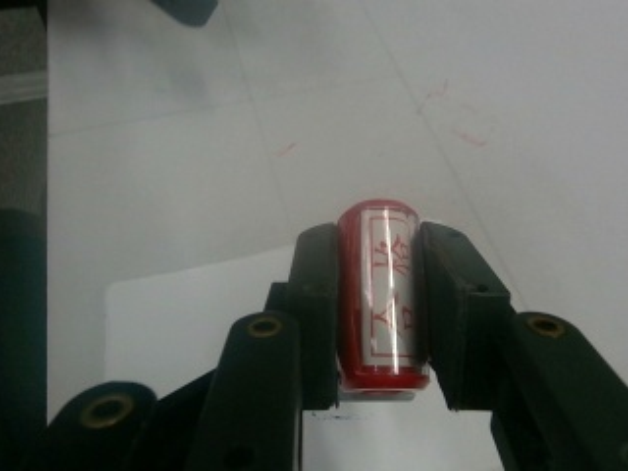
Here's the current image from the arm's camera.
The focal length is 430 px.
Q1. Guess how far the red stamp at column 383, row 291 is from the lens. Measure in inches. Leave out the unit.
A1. 3.6

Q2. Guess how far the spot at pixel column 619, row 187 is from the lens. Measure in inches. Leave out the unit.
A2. 8.6

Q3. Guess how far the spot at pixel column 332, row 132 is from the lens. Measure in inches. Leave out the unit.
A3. 9.2

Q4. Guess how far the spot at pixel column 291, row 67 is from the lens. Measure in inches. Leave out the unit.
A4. 10.1

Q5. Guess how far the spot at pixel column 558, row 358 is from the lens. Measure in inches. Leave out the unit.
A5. 2.4

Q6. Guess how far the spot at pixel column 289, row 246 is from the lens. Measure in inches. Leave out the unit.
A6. 7.9

